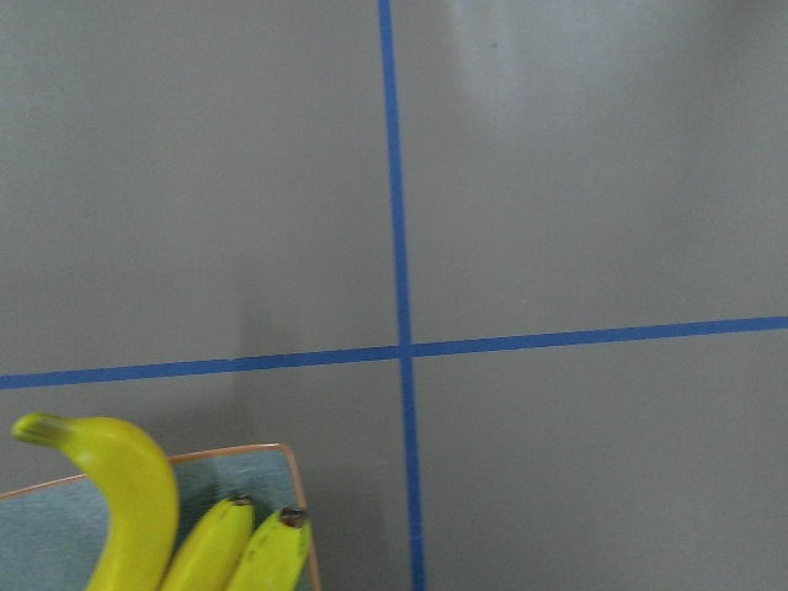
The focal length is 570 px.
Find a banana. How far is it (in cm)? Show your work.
Position in the image: (209, 553)
Opposite edges: (187, 535), (238, 560)
Apparent size = sqrt((238 - 187)^2 + (560 - 535)^2) = 57 px
Actual size: about 3.6 cm
Depth = focal length * actual size / apparent size = 570 * 3.6 / 57 = 36.0 cm
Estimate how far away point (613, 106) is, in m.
0.477
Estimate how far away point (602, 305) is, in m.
0.454
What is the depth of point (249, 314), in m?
0.444
